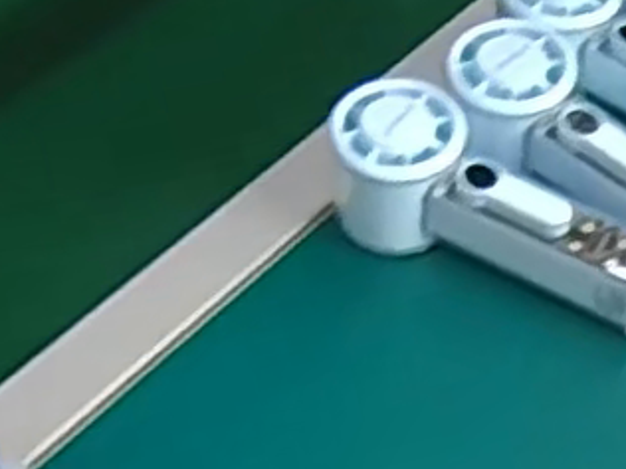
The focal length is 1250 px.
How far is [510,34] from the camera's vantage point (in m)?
0.55

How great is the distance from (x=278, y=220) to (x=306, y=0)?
202 millimetres

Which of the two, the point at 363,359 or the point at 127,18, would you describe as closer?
the point at 363,359

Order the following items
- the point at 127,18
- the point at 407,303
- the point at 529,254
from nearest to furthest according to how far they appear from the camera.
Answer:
the point at 529,254 < the point at 407,303 < the point at 127,18

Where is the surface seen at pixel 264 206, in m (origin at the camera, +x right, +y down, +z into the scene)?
(-0.022, -0.013, 0.577)

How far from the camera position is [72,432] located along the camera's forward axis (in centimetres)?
51.7

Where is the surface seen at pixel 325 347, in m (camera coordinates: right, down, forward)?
(0.006, 0.050, 0.558)

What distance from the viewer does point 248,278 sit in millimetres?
563

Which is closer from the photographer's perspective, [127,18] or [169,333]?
[169,333]

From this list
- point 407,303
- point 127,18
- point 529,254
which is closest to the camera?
point 529,254

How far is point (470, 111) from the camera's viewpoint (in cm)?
53.3

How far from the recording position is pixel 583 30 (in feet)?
1.83

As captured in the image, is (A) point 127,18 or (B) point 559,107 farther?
(A) point 127,18

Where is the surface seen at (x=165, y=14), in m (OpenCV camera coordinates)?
(-0.085, -0.127, 0.724)

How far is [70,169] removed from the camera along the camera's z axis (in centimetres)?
65.6

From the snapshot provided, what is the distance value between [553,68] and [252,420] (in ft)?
0.66

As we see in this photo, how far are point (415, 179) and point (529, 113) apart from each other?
0.199 ft

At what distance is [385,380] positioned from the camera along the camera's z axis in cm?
55.6

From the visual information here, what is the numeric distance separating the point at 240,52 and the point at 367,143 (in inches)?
8.48

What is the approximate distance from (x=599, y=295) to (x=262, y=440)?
0.16 meters

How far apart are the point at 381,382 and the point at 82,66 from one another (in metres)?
0.26

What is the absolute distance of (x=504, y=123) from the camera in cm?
53.7

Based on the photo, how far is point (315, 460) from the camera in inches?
21.50
